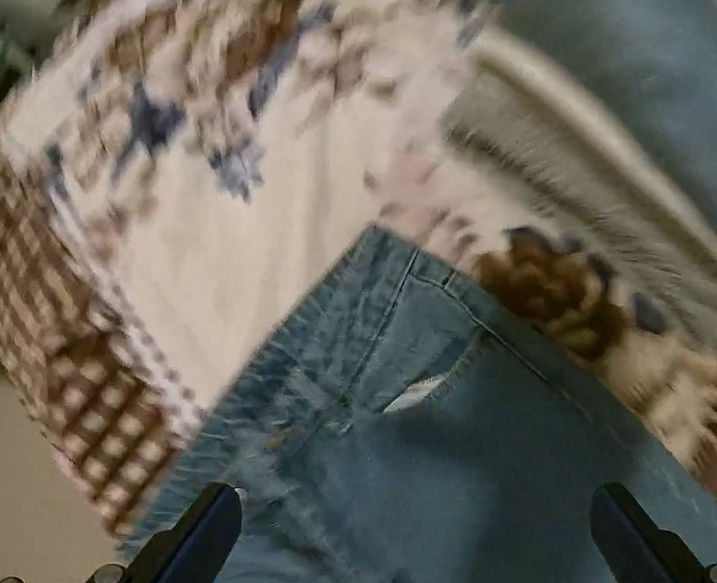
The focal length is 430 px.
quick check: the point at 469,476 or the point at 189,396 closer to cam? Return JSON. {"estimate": "point at 469,476"}
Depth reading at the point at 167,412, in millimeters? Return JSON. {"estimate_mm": 248}
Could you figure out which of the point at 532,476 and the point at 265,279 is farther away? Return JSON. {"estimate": "point at 265,279"}
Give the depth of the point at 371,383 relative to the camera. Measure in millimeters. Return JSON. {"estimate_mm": 227}
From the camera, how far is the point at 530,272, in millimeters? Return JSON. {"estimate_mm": 228}
